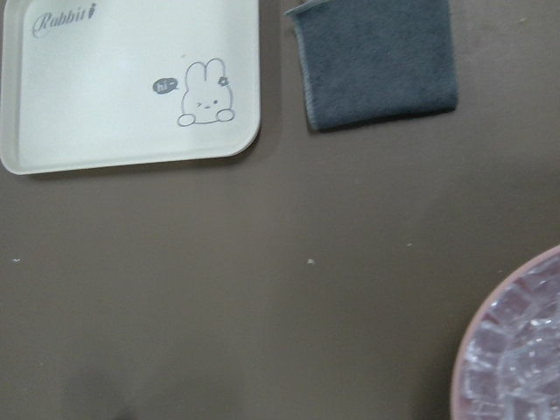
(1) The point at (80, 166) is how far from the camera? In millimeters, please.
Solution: 425
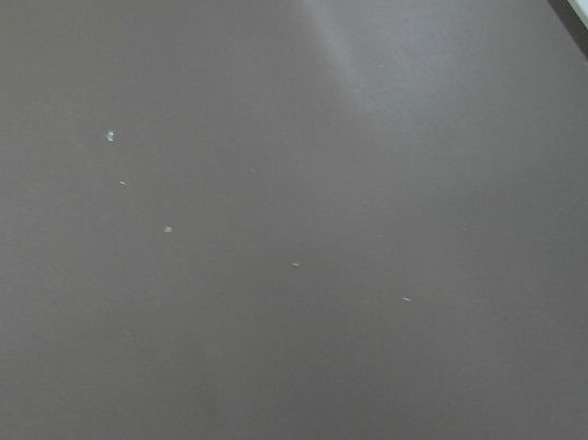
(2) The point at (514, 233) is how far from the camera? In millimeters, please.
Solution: 311
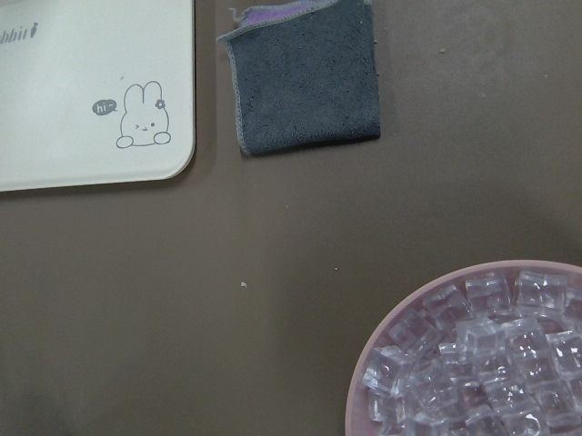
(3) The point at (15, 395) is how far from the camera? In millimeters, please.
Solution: 431
